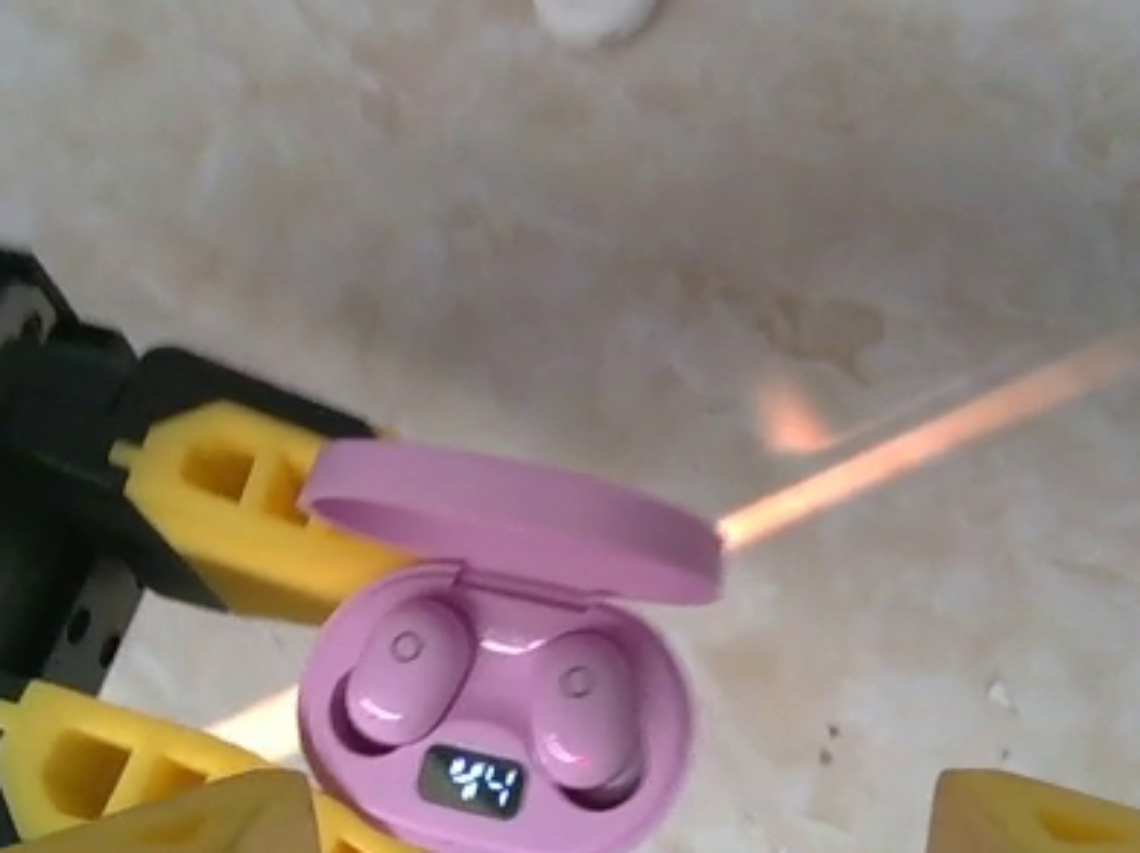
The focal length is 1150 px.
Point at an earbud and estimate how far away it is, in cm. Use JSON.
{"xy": [419, 655], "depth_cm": 16.2}
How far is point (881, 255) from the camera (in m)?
0.395
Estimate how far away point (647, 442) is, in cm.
39.9
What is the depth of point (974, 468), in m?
0.367
